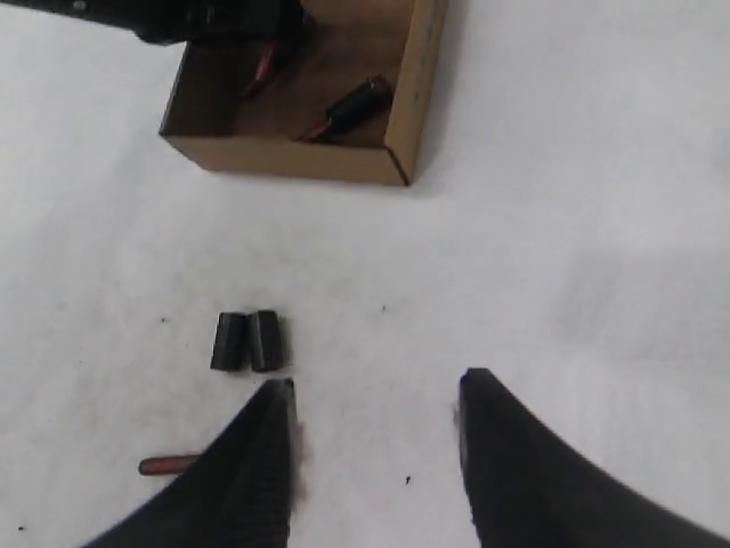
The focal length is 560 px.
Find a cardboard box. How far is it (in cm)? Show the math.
Pixel: (272, 122)
Edges: (178, 73), (429, 93)
Span in the image = √((429 − 178)² + (93 − 73)²) = 252 px
True span ≈ 15.9 cm
Depth = focal length × true span / span in the image = 560 × 15.9 / 252 = 35.3 cm
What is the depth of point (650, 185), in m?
0.304
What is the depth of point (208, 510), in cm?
7.3
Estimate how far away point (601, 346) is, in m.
0.285
